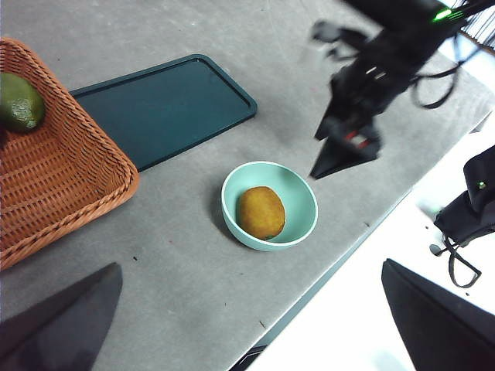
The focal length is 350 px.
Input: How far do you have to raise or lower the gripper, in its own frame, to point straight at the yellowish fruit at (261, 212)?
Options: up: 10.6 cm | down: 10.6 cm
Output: down: 10.6 cm
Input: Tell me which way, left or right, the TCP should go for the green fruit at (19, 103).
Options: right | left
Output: left
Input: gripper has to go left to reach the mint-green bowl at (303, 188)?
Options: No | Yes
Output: No
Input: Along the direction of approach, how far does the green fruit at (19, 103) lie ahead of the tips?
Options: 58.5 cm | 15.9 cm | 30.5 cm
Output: 30.5 cm
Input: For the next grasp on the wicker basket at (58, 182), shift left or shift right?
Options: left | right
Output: left
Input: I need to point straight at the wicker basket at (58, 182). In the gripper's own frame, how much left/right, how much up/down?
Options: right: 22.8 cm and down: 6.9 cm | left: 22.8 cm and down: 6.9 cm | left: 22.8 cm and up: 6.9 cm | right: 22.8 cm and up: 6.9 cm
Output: left: 22.8 cm and down: 6.9 cm
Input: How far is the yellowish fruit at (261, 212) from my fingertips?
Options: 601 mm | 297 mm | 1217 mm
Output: 297 mm
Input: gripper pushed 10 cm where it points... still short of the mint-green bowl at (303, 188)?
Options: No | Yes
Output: Yes
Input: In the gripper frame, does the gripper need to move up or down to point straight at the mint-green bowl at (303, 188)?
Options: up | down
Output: down
